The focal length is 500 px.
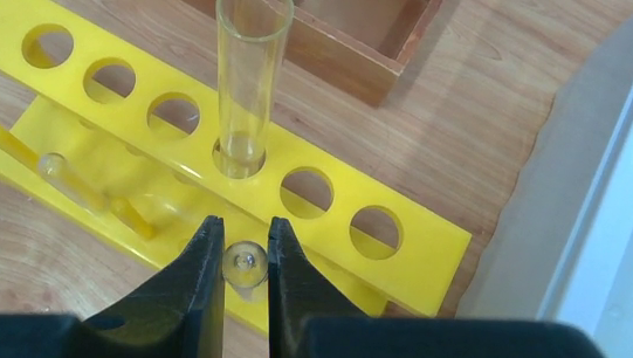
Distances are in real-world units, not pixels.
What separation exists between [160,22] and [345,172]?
0.592 ft

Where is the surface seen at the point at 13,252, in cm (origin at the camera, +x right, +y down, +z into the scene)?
(-16.7, 4.0, 26.2)

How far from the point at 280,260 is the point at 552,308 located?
9.3cm

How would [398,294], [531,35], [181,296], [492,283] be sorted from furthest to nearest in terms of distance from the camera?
[531,35] → [492,283] → [398,294] → [181,296]

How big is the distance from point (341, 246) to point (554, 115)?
186 millimetres

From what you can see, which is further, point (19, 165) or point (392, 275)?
point (19, 165)

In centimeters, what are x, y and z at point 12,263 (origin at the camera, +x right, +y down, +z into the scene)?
(-16.6, 4.7, 26.1)

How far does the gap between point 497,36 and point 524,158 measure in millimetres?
86

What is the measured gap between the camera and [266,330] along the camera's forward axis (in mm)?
263

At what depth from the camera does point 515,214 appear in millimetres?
281

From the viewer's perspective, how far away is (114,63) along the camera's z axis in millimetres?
210

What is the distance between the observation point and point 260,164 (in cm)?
19.9

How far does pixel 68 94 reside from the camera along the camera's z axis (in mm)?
199

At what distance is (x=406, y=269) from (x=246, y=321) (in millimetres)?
103

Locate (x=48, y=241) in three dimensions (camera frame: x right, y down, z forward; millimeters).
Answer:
(-149, 35, 267)

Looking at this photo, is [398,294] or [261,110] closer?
[261,110]

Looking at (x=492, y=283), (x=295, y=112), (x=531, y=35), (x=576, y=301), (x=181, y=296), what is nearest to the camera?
(x=181, y=296)

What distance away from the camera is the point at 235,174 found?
0.198 meters

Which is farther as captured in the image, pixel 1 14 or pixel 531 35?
pixel 531 35

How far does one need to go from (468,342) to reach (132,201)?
0.257 meters

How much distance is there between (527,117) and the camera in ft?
1.097

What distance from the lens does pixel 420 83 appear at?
0.329m

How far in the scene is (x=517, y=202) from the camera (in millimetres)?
292
